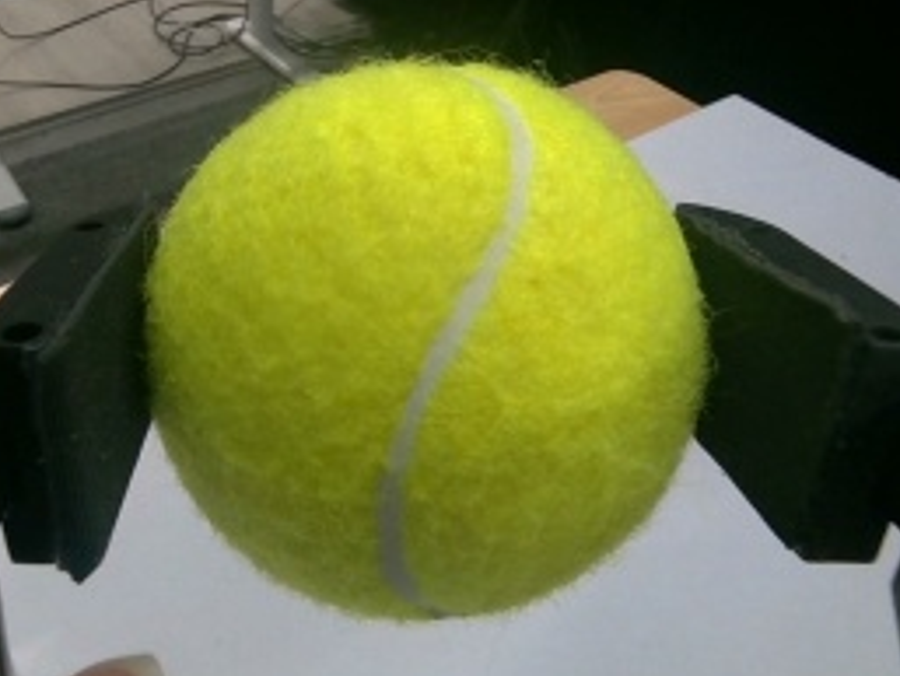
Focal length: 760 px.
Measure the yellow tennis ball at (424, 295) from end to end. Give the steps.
True size ≈ 6.6 cm
Edge pixels: (410, 61), (443, 613)
Size in the image = √((443 - 410)² + (613 - 61)²) = 553 px
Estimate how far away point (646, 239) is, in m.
0.09
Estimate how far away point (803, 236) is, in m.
0.47
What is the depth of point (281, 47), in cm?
203.3
